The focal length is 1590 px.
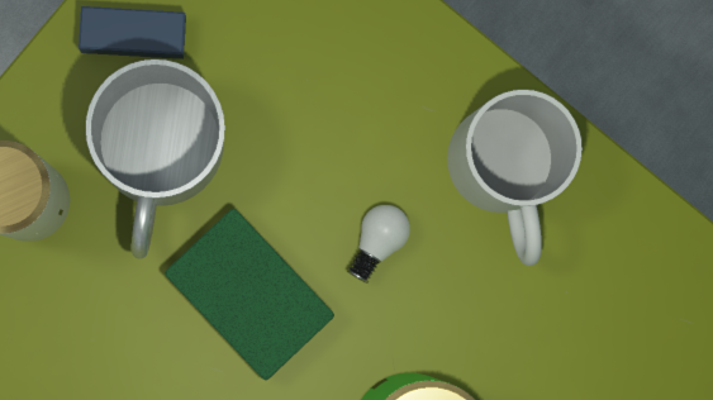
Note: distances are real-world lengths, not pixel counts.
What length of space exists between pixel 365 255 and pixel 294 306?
0.06m

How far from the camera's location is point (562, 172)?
100.5 centimetres

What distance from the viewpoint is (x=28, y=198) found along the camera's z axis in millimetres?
894

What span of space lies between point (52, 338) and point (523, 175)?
1.068 feet

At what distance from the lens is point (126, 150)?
1.03 meters

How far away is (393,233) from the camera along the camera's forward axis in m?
1.01

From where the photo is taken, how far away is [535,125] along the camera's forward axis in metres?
1.05

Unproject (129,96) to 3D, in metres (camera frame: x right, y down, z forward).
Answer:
(-0.147, -0.067, 1.033)

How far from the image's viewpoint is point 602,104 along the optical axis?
1.92 meters

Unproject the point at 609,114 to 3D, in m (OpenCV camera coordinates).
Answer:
(0.302, -0.102, 1.922)

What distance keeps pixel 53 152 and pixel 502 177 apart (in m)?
0.29

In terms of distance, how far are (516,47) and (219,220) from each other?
97.1cm

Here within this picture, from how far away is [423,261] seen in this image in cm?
104.7

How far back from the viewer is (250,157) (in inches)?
40.99

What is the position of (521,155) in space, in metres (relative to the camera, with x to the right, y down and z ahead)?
(0.108, -0.029, 1.053)

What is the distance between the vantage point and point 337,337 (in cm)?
103.9
